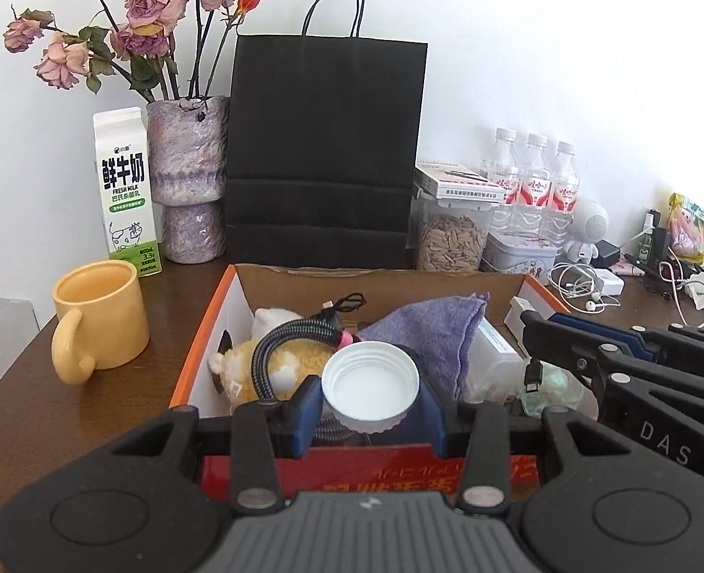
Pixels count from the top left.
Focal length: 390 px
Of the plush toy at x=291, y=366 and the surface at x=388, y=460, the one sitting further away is the plush toy at x=291, y=366.
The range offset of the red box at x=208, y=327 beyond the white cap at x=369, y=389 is 13.0 centimeters.
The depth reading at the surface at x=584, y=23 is 48.2 centimeters.
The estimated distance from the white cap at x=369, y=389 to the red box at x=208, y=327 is 17.5 centimeters.
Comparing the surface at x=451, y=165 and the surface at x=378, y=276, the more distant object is the surface at x=451, y=165.
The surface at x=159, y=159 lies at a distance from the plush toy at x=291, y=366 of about 37.3 centimeters.
